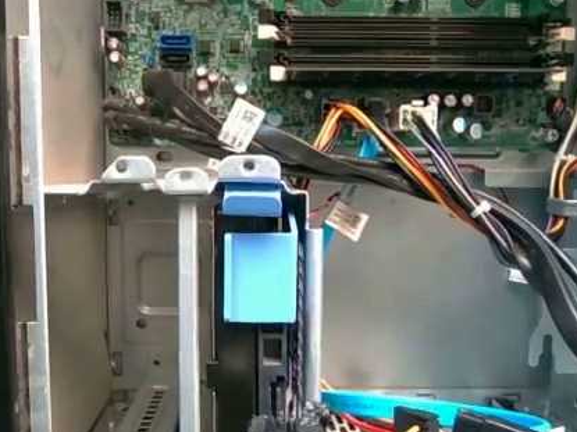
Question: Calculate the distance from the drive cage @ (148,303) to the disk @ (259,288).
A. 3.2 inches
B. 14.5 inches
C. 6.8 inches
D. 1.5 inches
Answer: C. 6.8 inches

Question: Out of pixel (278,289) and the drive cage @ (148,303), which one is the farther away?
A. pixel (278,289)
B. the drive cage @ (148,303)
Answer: B. the drive cage @ (148,303)

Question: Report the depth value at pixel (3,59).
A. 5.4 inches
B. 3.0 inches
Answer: A. 5.4 inches

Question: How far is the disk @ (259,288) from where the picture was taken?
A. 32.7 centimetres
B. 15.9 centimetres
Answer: B. 15.9 centimetres

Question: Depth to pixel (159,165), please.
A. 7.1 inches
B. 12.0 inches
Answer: B. 12.0 inches

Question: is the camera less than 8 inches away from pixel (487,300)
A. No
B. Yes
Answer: A. No

